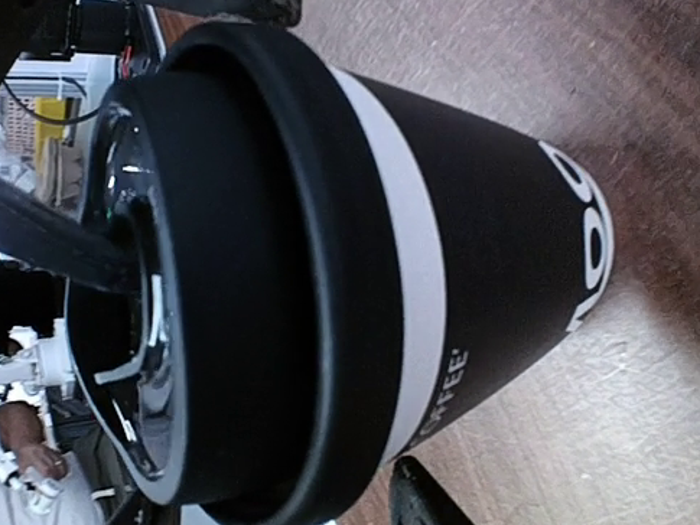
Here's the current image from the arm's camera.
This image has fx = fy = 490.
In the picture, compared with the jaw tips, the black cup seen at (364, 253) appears higher.
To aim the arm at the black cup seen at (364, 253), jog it 1 cm to the right and 6 cm up.
